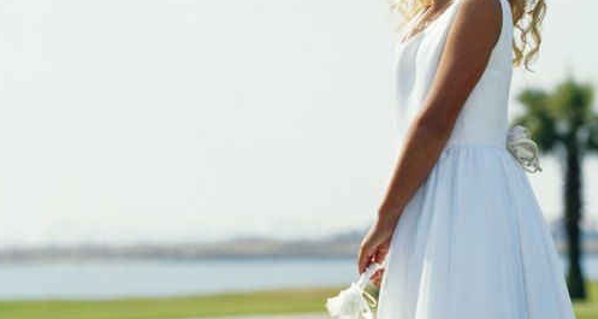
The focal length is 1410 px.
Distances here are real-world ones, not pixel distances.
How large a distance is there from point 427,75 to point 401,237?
0.40 metres

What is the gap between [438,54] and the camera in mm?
3352

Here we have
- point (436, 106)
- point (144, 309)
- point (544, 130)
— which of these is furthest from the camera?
point (544, 130)

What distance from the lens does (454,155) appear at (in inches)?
131

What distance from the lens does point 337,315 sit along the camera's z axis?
11.5ft

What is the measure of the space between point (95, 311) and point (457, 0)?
2282 cm

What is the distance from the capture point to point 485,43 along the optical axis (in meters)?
3.28

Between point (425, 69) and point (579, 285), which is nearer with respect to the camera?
point (425, 69)

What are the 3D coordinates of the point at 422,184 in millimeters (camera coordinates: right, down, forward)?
(297, 60, 3367)

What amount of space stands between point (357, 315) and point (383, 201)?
0.31 metres

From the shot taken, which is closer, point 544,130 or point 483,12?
point 483,12

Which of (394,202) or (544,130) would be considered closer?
(394,202)

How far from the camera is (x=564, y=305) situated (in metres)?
3.35

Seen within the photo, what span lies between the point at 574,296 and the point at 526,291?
27588mm

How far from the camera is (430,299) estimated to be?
129 inches

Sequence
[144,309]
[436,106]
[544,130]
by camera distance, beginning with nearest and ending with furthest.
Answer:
1. [436,106]
2. [144,309]
3. [544,130]

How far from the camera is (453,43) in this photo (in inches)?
129

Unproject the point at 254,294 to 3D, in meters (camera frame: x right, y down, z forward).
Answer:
(-1.12, 3.38, 35.45)

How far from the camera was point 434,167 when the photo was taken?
3346 mm

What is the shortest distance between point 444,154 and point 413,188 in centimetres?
12

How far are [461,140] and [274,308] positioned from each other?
74.0 ft

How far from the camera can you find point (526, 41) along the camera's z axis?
3.69m

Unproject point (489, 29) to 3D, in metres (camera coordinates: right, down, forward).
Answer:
(0.45, -0.30, 3.29)
